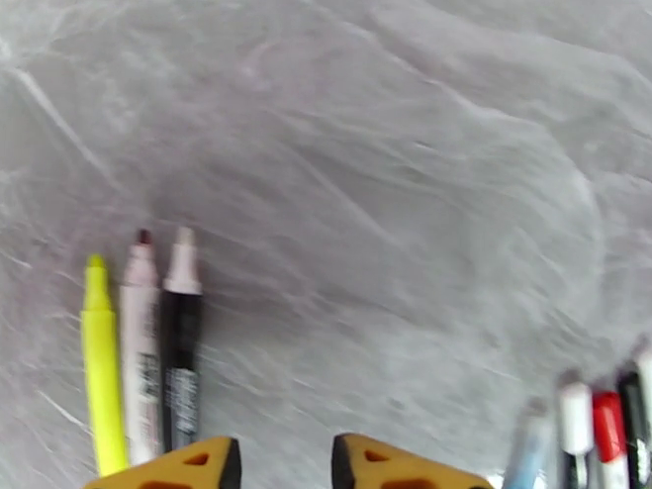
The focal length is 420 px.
Question: Suppose someone rolled the yellow pen seen at <99, 342> directly at the red cap seen at <607, 416>. Would it head toward the left or right of the photo?
Answer: right

Question: If someone said the yellow pen seen at <99, 342> is to the right of the red cap seen at <607, 416> in this photo, would they be right?
Answer: no

Question: If the gripper's shell got scuffed by the black pen seen at <181, 295>, which side, right or left in the camera's view, would the scuff least likely be on?
Answer: right

